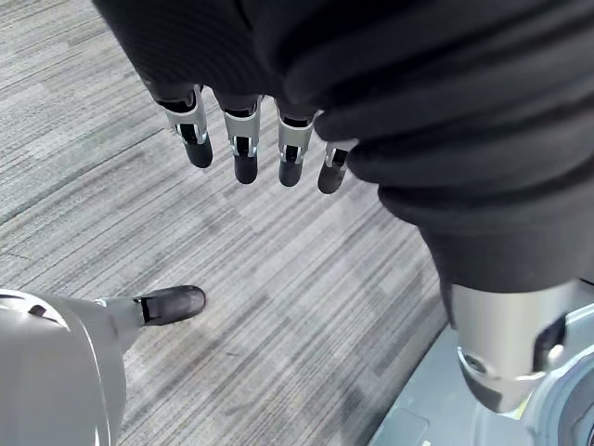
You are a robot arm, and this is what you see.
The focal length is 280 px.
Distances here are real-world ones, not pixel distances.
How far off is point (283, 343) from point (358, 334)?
approx 0.163 m
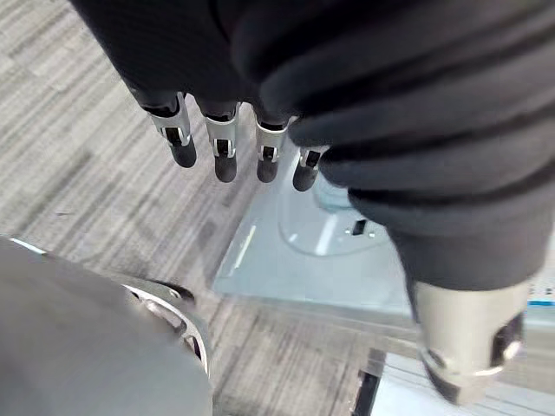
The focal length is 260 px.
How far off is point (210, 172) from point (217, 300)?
approx 0.296 m
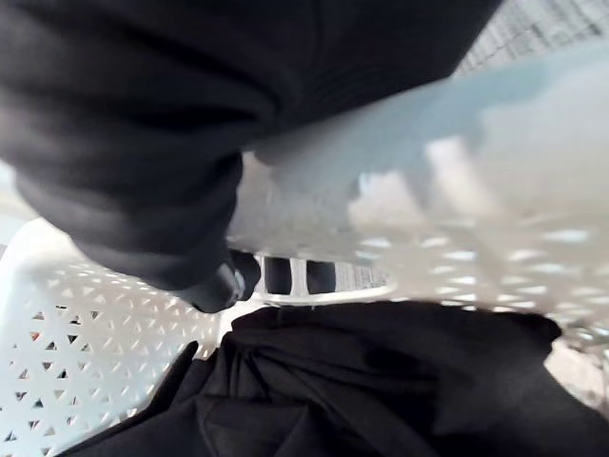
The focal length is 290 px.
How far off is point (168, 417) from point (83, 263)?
approx 0.110 m
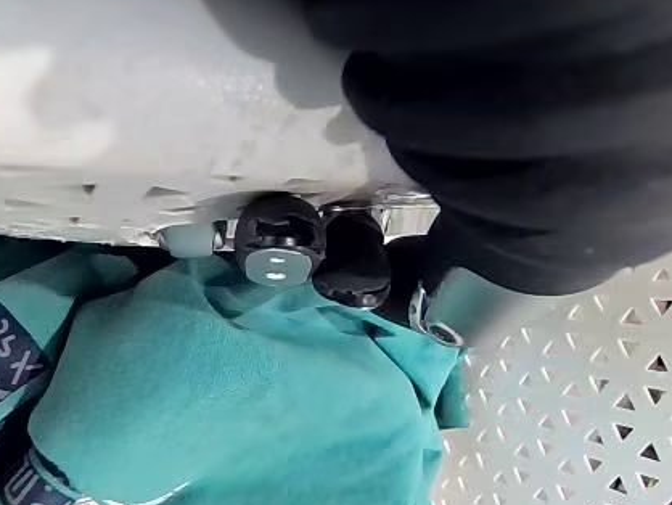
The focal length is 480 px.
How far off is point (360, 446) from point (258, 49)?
approx 0.124 m
